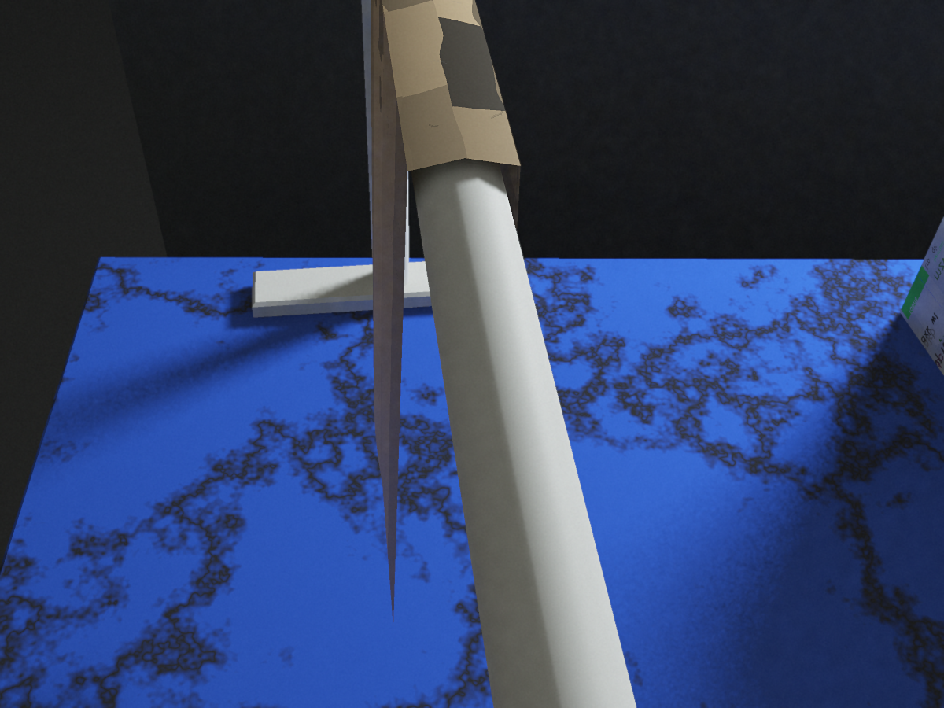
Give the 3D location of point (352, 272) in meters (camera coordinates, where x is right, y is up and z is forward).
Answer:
(-0.070, 0.048, 0.609)

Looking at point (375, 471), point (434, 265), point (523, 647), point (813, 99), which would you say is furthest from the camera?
point (813, 99)

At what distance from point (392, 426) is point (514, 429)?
0.14 metres

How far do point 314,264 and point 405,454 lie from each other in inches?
6.17

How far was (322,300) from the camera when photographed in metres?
0.59

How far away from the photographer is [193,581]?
476 mm

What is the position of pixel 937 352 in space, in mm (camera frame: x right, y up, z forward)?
(263, 1, 587)

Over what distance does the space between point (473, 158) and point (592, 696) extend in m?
0.12

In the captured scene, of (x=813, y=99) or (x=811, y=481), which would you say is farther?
(x=813, y=99)

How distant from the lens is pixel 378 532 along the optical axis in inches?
19.62

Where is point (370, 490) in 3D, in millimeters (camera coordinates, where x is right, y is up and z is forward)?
(-50, -68, 515)

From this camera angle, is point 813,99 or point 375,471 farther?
point 813,99

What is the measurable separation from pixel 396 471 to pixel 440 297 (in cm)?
11.3

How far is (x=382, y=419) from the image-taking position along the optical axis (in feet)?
1.24

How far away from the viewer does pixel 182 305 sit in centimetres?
60.1

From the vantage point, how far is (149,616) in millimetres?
463

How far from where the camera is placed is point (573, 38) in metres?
0.72

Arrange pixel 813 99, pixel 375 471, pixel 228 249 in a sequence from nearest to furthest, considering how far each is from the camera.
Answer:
pixel 375 471, pixel 813 99, pixel 228 249

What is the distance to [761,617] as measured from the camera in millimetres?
474

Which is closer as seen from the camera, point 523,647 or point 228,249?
point 523,647

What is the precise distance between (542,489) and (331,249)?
2.293 ft

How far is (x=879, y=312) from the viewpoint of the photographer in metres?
0.62

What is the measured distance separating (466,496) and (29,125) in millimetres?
1920
